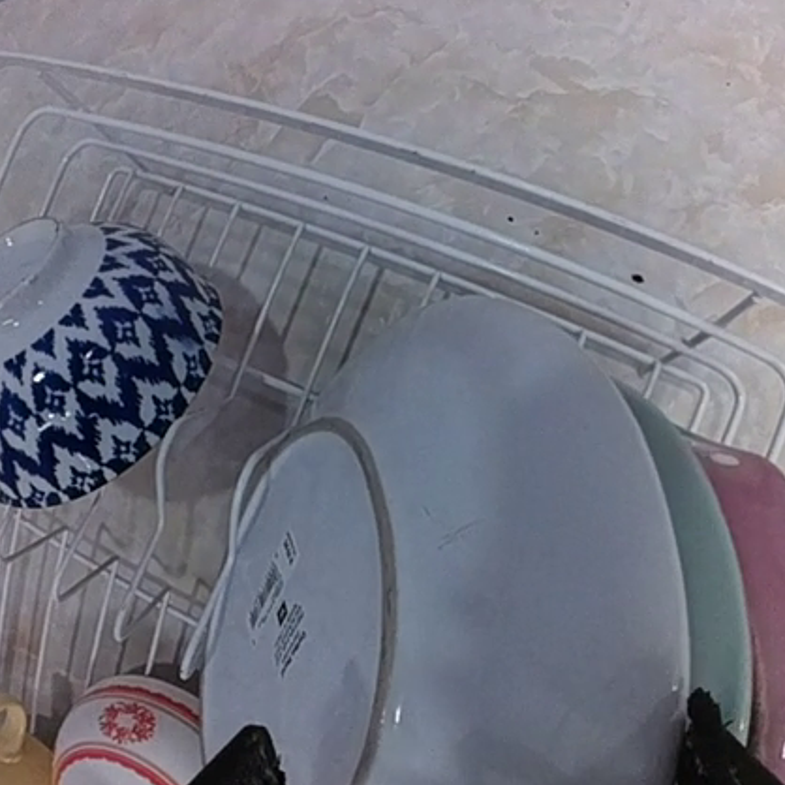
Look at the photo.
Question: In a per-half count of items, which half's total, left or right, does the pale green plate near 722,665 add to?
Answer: right

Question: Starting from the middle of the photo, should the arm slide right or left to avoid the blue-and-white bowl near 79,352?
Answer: right

